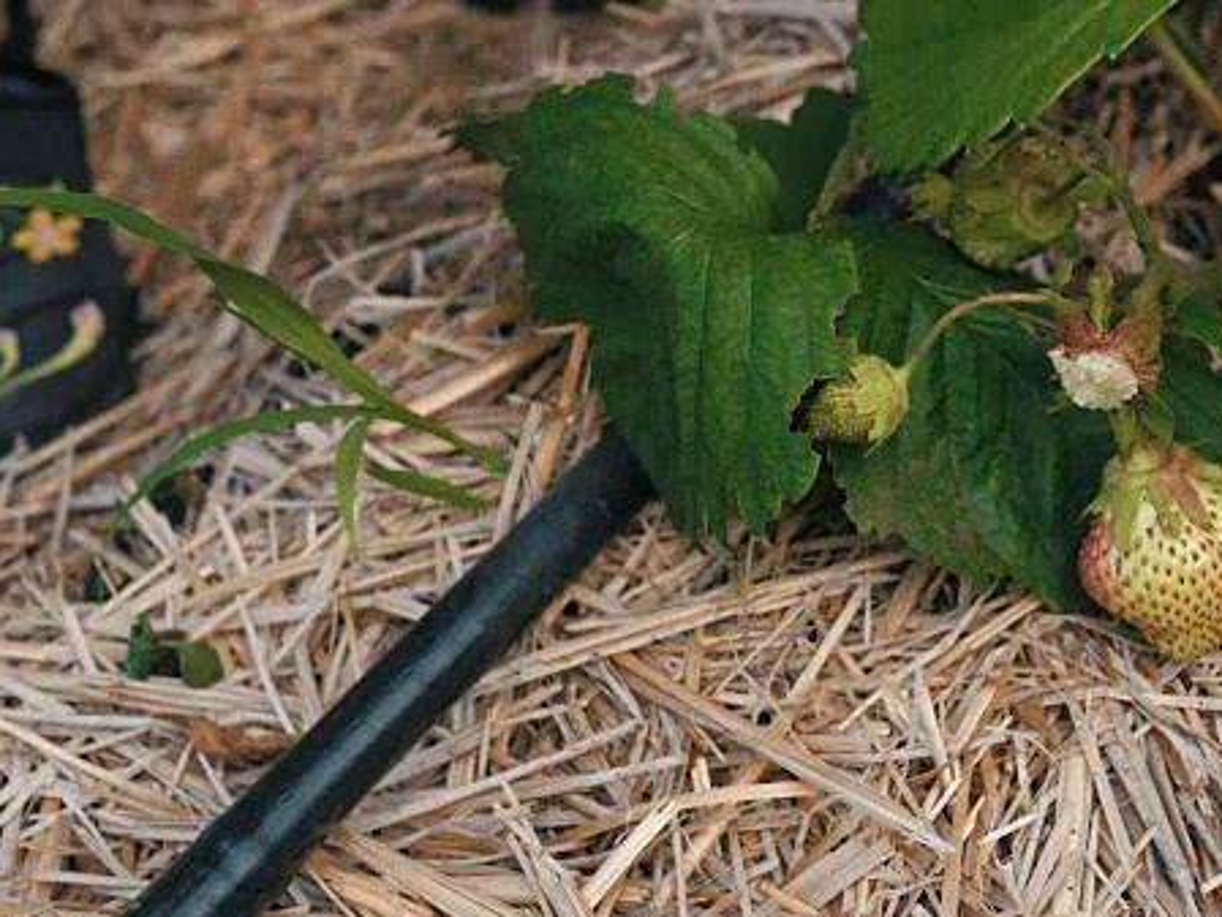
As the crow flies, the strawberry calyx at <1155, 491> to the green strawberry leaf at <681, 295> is eight centimetres.
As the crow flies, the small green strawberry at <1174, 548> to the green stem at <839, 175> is eight centimetres.
